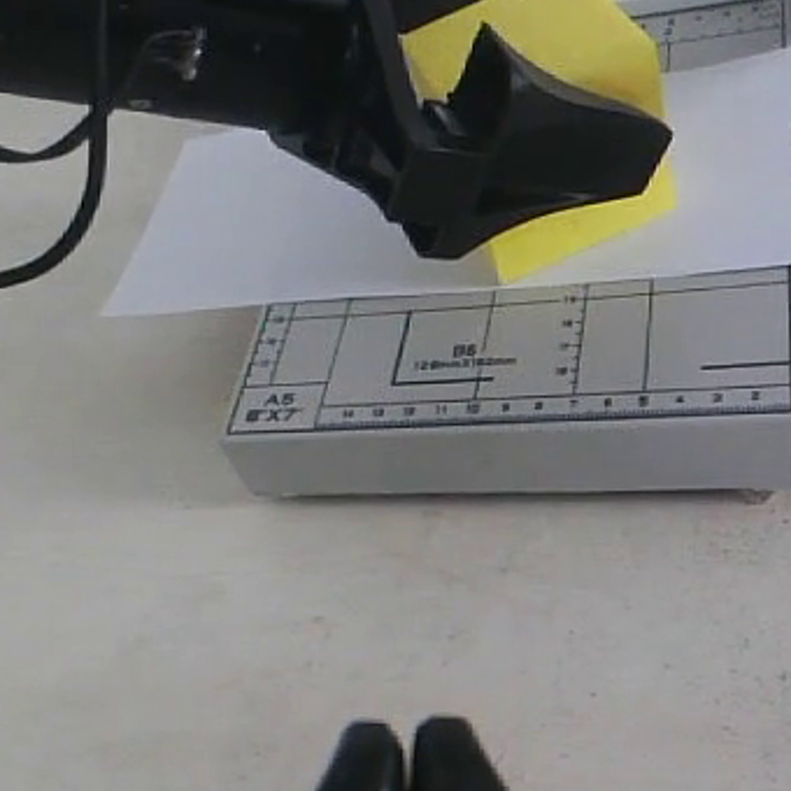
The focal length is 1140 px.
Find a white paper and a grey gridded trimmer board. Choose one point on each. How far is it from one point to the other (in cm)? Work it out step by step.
White paper: pixel (254, 229), depth ≈ 42.7 cm
Grey gridded trimmer board: pixel (631, 382), depth ≈ 33.2 cm
Difference across the image ≈ 13.9 cm
Depth difference = 42.7 - 33.2 = 9.5 cm
Straight-line distance = √(difference across the image² + depth difference²) = √(13.9² + 9.5²) = 16.8 cm
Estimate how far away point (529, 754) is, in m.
0.312
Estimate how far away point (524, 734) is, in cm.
31.7
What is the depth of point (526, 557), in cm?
35.2
